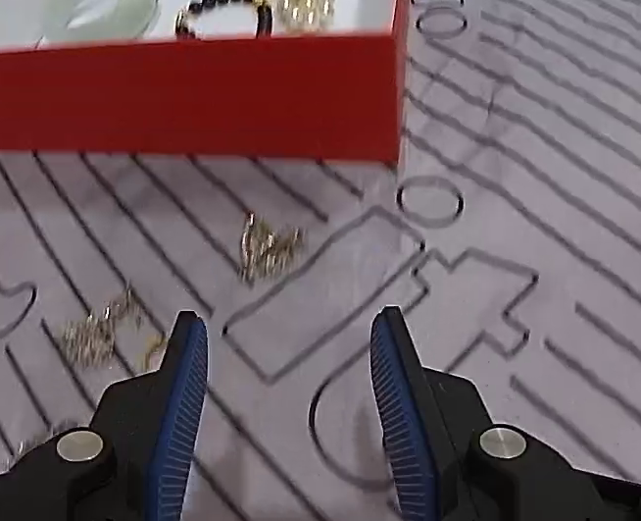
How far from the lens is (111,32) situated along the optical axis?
29.8 cm

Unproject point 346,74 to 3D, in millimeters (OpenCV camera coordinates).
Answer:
(10, -66, 209)

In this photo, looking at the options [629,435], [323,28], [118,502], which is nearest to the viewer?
[118,502]

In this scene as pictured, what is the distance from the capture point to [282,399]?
0.200 metres

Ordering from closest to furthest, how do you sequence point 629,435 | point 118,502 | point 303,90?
point 118,502
point 629,435
point 303,90

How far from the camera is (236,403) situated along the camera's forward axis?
0.201 meters

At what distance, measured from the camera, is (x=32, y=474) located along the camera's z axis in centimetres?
7.2

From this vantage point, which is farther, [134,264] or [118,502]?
[134,264]

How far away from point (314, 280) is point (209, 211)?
55 millimetres

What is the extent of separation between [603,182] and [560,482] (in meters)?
0.187

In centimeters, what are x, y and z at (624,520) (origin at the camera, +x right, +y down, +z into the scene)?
(4.2, 3.7, 7.1)

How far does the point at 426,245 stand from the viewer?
0.225 meters

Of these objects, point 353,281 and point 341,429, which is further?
point 353,281

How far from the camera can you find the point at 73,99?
237mm

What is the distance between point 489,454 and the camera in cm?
7.9

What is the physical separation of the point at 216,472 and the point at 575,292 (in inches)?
5.45

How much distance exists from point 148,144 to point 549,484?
228 millimetres

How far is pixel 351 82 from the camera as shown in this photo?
0.696ft

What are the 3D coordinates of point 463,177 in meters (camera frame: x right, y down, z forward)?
(0.058, -0.033, 0.239)

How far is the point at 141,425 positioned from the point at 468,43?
0.841 ft

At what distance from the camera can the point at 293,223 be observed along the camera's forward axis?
23.6 centimetres

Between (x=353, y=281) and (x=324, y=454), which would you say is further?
(x=353, y=281)

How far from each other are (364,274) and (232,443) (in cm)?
7.6
